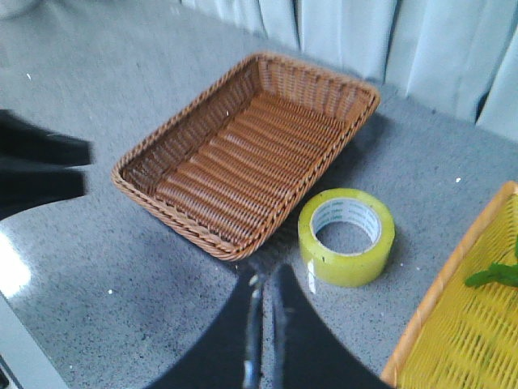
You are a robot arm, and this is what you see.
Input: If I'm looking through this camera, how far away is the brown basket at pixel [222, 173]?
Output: approximately 586mm
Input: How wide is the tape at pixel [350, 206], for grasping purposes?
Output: approximately 107mm
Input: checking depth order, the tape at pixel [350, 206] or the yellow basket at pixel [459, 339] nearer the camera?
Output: the yellow basket
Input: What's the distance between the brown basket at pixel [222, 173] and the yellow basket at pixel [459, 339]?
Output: approximately 361mm
